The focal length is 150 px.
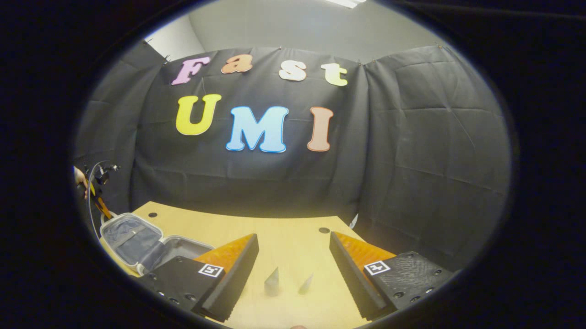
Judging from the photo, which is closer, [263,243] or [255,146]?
[263,243]

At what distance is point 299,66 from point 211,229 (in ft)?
3.869

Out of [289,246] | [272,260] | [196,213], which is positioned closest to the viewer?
[272,260]

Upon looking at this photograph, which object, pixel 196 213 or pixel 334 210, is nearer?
pixel 196 213

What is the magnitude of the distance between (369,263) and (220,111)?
0.929 meters

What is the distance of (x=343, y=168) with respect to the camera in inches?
34.04

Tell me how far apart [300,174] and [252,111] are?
49.1 cm

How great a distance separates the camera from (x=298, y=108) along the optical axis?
2.606 ft

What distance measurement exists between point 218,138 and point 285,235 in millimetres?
667

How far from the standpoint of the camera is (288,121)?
79.2 cm

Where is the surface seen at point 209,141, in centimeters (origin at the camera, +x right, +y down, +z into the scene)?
(-48.2, -17.7, 73.0)

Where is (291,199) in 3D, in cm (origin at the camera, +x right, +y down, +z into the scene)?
(-1.3, 20.4, 84.0)

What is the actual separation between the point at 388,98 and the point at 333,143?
529mm

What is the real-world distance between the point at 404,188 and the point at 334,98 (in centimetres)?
74.7

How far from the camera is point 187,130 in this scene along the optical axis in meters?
0.694

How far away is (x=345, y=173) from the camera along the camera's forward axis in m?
0.870

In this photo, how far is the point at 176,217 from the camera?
1.664ft

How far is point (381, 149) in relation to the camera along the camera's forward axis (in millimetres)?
771

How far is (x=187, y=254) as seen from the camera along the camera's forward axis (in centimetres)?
29.8

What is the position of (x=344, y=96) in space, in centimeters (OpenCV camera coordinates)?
(33.6, -54.6, 83.1)

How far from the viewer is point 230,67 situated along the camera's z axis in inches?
27.11

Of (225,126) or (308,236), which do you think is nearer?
(308,236)

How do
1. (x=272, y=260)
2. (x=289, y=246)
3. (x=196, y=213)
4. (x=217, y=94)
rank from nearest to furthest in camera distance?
(x=272, y=260), (x=289, y=246), (x=196, y=213), (x=217, y=94)
